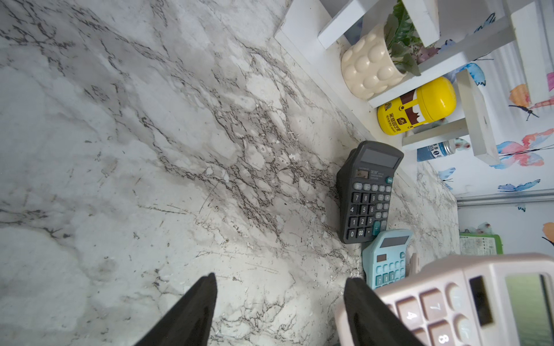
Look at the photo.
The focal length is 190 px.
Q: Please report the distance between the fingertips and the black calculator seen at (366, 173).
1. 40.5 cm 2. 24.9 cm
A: 2. 24.9 cm
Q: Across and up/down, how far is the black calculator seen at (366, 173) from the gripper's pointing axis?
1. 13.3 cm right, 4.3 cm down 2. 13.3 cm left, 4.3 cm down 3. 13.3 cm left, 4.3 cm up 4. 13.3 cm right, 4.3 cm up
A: 1. 13.3 cm right, 4.3 cm down
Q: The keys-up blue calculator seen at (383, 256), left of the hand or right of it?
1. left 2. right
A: 2. right
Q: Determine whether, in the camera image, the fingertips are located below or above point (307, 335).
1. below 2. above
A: 2. above
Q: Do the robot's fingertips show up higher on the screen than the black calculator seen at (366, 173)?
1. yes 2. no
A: 2. no
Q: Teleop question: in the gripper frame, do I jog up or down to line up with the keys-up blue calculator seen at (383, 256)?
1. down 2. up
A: 1. down
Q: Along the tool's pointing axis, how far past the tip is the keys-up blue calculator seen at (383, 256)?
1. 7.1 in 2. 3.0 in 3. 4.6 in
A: 1. 7.1 in
